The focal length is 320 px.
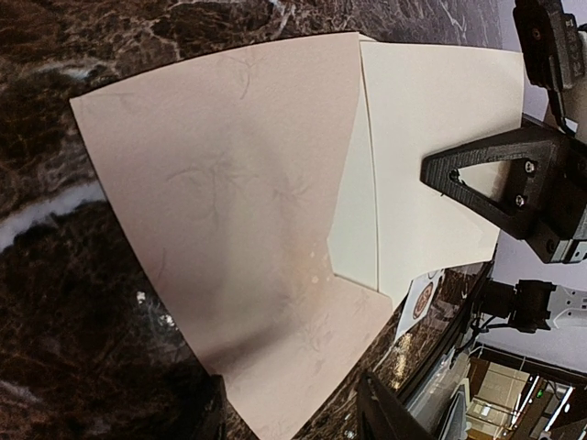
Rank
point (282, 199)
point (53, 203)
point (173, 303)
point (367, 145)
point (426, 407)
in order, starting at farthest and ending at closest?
point (426, 407) → point (367, 145) → point (282, 199) → point (173, 303) → point (53, 203)

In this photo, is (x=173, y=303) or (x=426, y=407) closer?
(x=173, y=303)

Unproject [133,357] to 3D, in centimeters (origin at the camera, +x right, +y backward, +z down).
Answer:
(-4.0, -7.1, 3.6)

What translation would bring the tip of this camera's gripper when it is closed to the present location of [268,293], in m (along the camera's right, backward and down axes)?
(-0.008, -0.011, -0.030)

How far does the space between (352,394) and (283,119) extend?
164 millimetres

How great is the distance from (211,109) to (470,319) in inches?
19.98

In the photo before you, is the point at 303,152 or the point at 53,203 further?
the point at 303,152

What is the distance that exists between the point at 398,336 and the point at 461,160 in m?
0.129

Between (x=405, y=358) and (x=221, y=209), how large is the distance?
0.745 ft

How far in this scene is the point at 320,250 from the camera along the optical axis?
12.0cm

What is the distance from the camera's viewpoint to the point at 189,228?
0.078 metres

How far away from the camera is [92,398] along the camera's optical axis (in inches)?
2.46

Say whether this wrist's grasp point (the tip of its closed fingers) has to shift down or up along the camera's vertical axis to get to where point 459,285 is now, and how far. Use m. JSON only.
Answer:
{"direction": "down", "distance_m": 0.025}

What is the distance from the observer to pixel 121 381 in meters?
0.069

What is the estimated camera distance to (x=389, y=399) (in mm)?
72

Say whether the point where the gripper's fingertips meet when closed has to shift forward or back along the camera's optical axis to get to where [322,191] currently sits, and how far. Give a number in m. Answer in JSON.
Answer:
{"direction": "forward", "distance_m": 0.022}

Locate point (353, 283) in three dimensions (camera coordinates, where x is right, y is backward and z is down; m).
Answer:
(0.032, -0.142, 0.029)

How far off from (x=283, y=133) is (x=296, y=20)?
40 mm

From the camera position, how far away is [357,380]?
17.2cm

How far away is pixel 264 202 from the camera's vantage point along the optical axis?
0.313ft

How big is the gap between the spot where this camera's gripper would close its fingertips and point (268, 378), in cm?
2.2

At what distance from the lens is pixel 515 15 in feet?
0.384

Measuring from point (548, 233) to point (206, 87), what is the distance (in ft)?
0.589

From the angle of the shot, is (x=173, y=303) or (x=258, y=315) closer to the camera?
(x=173, y=303)

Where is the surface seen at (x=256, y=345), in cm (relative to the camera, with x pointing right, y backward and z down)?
(-1.0, -10.3, 4.3)

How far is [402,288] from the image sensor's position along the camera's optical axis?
0.610ft

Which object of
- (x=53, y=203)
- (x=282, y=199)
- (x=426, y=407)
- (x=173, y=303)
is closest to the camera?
(x=53, y=203)
